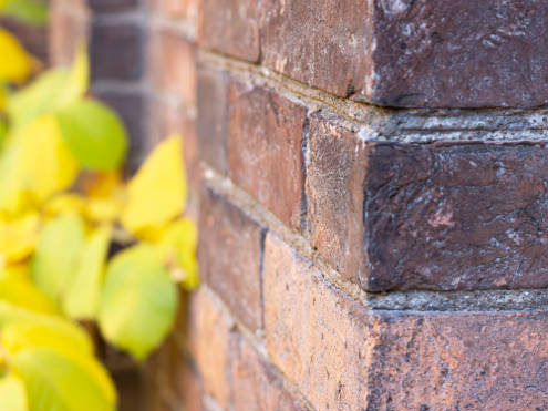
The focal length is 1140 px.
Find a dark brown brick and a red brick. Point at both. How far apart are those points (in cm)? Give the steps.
Dark brown brick: at (335, 194), depth ≈ 54.4 cm
Red brick: at (440, 368), depth ≈ 52.7 cm
Difference across the image ≈ 9.4 cm
Depth difference = 54.4 - 52.7 = 1.7 cm
Straight-line distance = √(difference across the image² + depth difference²) = √(9.4² + 1.7²) = 9.6 cm
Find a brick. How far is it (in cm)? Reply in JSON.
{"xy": [317, 338], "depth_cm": 58.2}
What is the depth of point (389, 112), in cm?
50.9
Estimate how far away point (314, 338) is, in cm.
58.5
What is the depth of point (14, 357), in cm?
83.2
